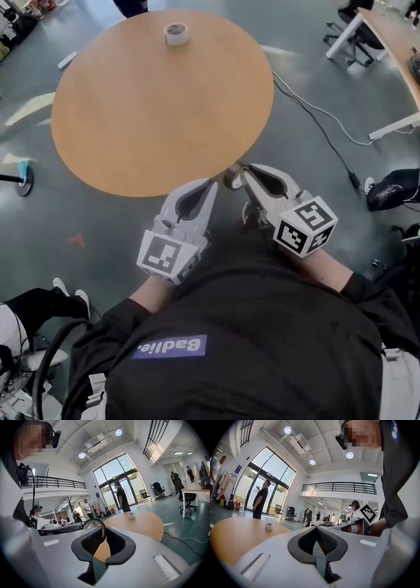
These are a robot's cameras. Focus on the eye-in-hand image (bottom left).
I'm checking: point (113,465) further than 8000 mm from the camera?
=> No
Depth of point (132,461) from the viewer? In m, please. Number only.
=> 3.009
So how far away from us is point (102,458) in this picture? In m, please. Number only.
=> 3.490
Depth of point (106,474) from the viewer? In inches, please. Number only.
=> 166.6
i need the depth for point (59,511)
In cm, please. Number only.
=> 489.3
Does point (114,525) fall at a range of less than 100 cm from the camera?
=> Yes
